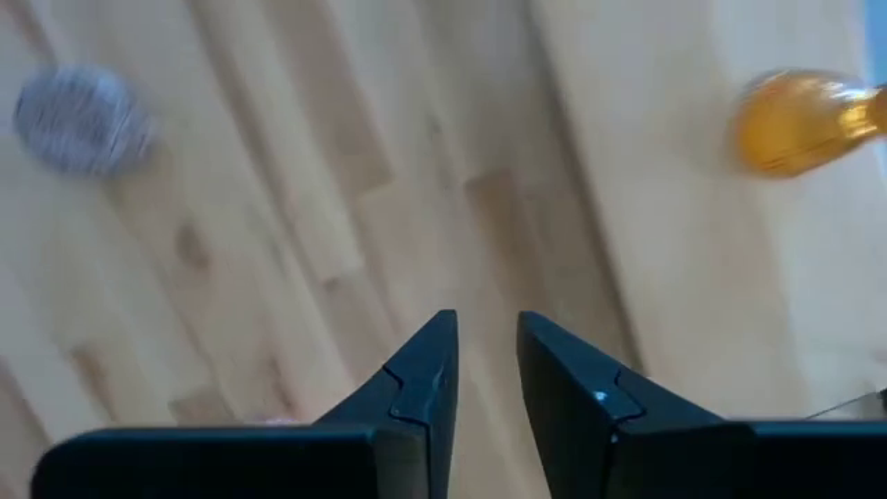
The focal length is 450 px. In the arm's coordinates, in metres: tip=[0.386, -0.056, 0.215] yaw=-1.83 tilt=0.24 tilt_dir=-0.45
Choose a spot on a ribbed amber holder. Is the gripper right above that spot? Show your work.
Ribbed amber holder: pixel (811, 112)
Spot straight below the gripper: (453, 238)
Offset right in the picture ≈ 0.203 m
Offset up in the picture ≈ 0.080 m
Picture right, in the arm's axes = (cos(yaw), sin(yaw)) = (cos(-1.83), sin(-1.83)) = (-0.256, -0.967)
Picture up, in the arm's axes = (-sin(yaw), cos(yaw)) = (0.967, -0.256)
Move = offset right × picture right + offset up × picture up = 0.203 × (-0.256, -0.967) + 0.080 × (0.967, -0.256) = (0.025, -0.217) m
Goal = tip + move = (0.386, -0.056) + (0.025, -0.217) = (0.411, -0.273) m
Length of the move = √(0.025² + (-0.217)²) = 0.218 m
Lined up (within 0.02 m)? 0.218 ≥ 0.02, so no
